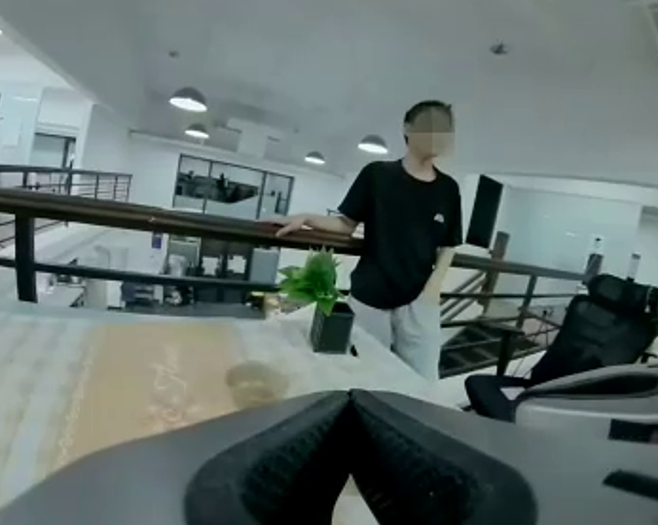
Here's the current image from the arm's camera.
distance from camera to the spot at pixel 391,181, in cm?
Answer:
I'd say 104.0cm.
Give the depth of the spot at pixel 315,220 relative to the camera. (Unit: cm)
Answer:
It's 107.4cm away.
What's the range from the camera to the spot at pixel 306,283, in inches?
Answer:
Estimated at 25.5in.
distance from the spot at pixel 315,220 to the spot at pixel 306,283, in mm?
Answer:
Approximately 474mm.
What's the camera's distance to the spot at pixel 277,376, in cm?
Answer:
Roughly 59.2cm from the viewpoint.
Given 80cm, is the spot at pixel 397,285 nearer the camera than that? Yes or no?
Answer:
No
